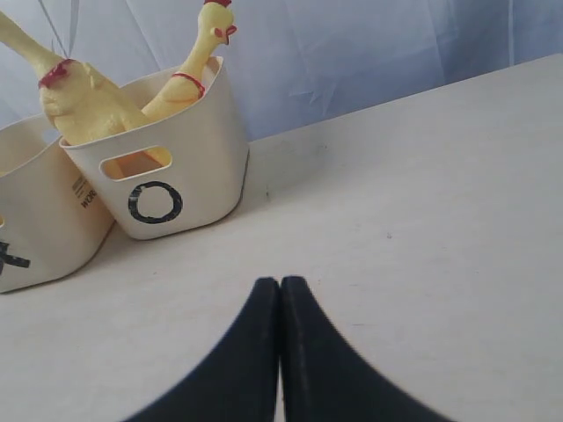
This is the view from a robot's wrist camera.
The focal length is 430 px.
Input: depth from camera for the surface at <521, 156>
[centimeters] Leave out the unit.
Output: 44.5
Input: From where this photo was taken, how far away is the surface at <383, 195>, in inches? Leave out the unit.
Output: 18.2
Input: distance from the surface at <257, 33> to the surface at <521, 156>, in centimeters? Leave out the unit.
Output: 47.2
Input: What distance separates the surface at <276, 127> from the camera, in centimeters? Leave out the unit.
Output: 84.0
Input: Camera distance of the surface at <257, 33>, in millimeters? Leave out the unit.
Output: 741
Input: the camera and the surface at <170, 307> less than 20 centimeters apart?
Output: No
